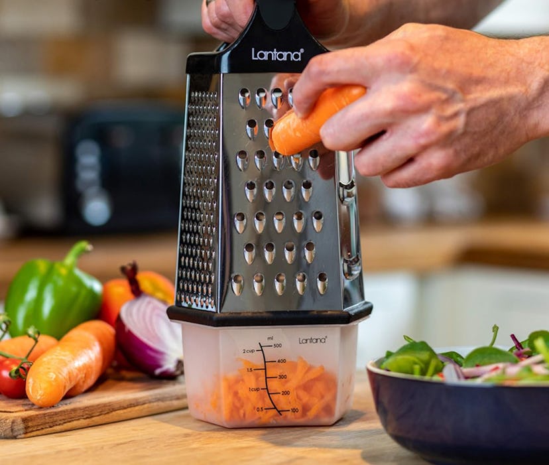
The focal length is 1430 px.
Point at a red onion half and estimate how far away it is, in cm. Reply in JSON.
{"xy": [150, 337], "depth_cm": 110.7}
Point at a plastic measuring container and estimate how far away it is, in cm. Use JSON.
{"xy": [269, 373], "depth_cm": 100.4}
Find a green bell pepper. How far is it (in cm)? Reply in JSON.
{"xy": [52, 295], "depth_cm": 116.3}
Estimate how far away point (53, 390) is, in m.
1.017
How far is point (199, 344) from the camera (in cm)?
101.5
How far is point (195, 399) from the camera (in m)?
1.029
